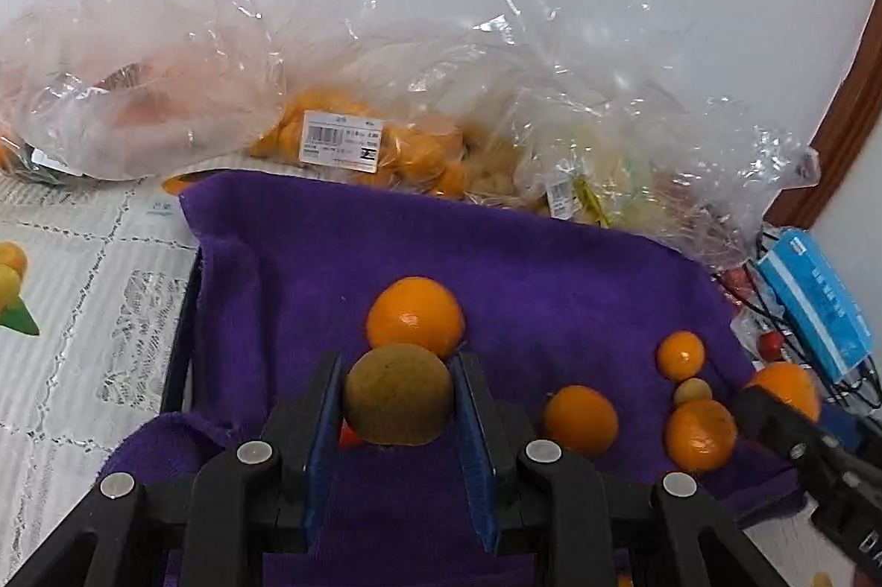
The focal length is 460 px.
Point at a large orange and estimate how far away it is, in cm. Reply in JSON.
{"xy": [418, 311], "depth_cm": 18.8}
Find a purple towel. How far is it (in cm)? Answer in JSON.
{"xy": [563, 305], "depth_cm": 27.4}
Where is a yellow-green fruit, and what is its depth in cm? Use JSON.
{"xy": [397, 399], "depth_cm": 10.2}
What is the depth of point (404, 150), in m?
0.303
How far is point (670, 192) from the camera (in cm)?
28.8
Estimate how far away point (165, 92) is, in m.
0.199
